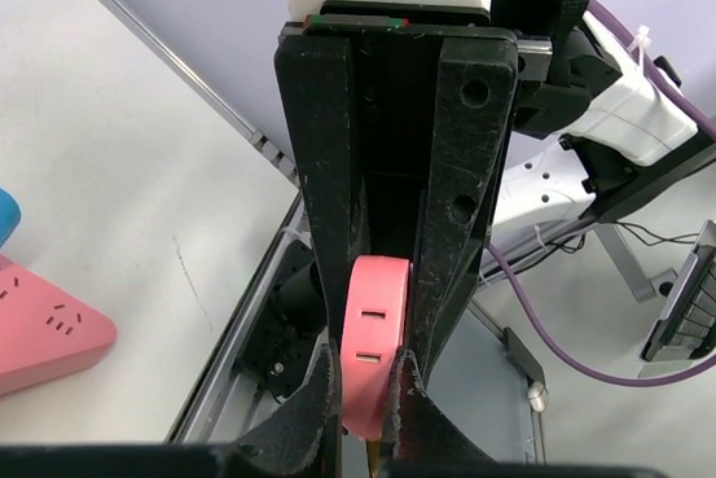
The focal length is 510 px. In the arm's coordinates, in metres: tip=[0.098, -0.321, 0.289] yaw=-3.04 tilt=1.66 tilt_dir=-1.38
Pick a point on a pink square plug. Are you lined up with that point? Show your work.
Pink square plug: at (372, 321)
Spot straight below the gripper: (375, 358)
Error right in the picture: about -0.009 m
Error up in the picture: about 0.005 m
Picture right, in the arm's axes = (cos(yaw), sin(yaw)) = (cos(-3.04), sin(-3.04)) = (-0.995, -0.101)
Picture up, in the arm's axes = (-sin(yaw), cos(yaw)) = (0.101, -0.995)
Move = error right * picture right + error up * picture up = -0.009 * (-0.995, -0.101) + 0.005 * (0.101, -0.995) = (0.009, -0.004) m
Goal = tip + move = (0.098, -0.321) + (0.009, -0.004) = (0.107, -0.325) m
Distance to move = sqrt(0.009^2 + (-0.004)^2) = 0.010 m
Lined up (within 0.02 m)? 0.010 < 0.02, so yes
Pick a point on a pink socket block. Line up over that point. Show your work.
Pink socket block: at (35, 334)
Spot straight below the gripper: (375, 358)
Error right in the picture: about -0.067 m
Error up in the picture: about 0.109 m
Picture right, in the arm's axes = (cos(yaw), sin(yaw)) = (cos(-3.04), sin(-3.04)) = (-0.995, -0.101)
Picture up, in the arm's axes = (-sin(yaw), cos(yaw)) = (0.101, -0.995)
Move = error right * picture right + error up * picture up = -0.067 * (-0.995, -0.101) + 0.109 * (0.101, -0.995) = (0.078, -0.102) m
Goal = tip + move = (0.098, -0.321) + (0.078, -0.102) = (0.176, -0.423) m
Distance to move = sqrt(0.078^2 + (-0.102)^2) = 0.128 m
Already lined up (within 0.02 m)? 0.128 >= 0.02, so no
